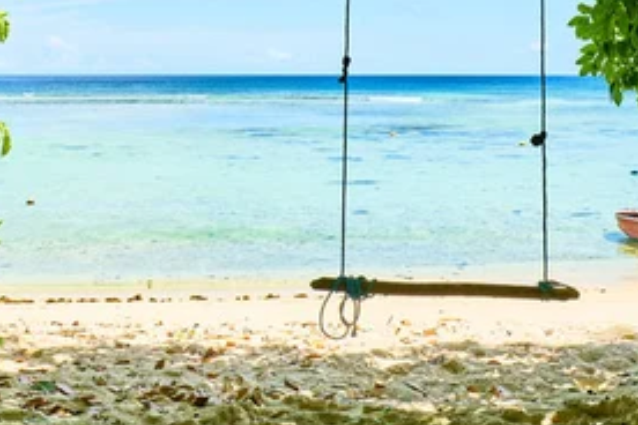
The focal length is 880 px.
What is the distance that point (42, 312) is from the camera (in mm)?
8177

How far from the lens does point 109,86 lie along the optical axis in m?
70.5

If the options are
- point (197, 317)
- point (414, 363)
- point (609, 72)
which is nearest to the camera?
point (609, 72)

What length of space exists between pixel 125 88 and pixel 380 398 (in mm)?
65605

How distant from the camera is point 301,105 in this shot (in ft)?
175

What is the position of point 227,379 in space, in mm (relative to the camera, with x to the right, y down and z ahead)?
(-496, 892, 4829)

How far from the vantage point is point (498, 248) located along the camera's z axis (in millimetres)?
15782

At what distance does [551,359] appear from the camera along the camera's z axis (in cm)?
559

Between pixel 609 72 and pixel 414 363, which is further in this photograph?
pixel 414 363

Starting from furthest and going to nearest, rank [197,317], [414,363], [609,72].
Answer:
[197,317] → [414,363] → [609,72]

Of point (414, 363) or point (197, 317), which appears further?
point (197, 317)

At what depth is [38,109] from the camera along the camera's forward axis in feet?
160

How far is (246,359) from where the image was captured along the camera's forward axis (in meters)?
5.51

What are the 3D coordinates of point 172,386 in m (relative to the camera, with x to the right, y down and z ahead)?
(-0.75, 0.88, 4.56)

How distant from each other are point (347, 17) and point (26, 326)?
3.79 meters

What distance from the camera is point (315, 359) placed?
5565 mm

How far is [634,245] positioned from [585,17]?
479 inches

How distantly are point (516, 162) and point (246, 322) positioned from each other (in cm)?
2147

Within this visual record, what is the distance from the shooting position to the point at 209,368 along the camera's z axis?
203 inches

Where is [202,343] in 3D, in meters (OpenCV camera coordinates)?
(-0.80, 0.88, 6.05)

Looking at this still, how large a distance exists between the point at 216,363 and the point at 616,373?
7.53 feet

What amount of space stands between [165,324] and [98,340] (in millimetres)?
1326

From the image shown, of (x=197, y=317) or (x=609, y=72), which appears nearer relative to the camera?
(x=609, y=72)
